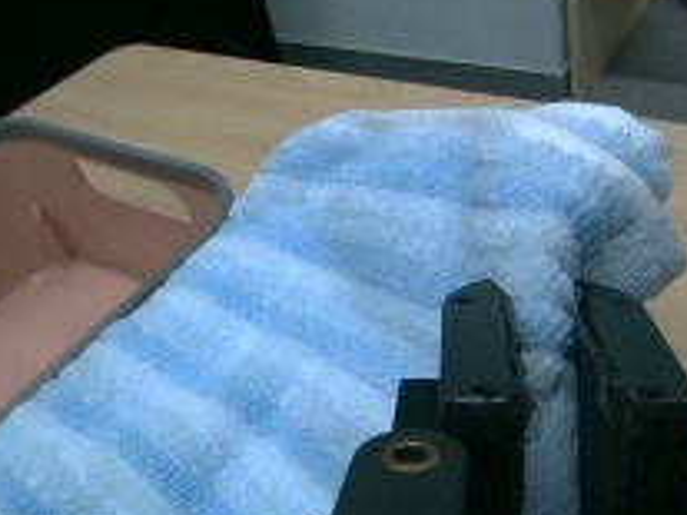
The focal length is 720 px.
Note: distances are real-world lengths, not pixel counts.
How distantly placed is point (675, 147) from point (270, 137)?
0.261 meters

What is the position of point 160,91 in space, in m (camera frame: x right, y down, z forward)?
(-0.136, -0.126, 0.593)

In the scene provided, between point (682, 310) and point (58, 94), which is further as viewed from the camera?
point (58, 94)

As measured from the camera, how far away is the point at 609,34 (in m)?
1.540

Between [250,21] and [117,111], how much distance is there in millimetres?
902

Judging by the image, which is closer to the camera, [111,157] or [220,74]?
[111,157]

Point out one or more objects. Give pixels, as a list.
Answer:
- cloth (320, 310)

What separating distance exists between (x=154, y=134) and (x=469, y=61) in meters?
1.155

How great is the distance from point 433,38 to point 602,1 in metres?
0.367

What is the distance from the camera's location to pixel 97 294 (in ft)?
1.353

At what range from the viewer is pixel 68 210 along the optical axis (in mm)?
411

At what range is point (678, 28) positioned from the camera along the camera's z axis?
1622 mm

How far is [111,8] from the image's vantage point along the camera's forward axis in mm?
1601

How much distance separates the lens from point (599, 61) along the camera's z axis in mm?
1525

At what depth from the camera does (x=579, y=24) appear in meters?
1.389

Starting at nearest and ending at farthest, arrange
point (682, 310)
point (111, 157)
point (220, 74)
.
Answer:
1. point (682, 310)
2. point (111, 157)
3. point (220, 74)

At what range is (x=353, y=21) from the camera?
166.6 centimetres

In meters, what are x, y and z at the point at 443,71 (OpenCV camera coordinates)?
(0.223, -0.411, 1.607)
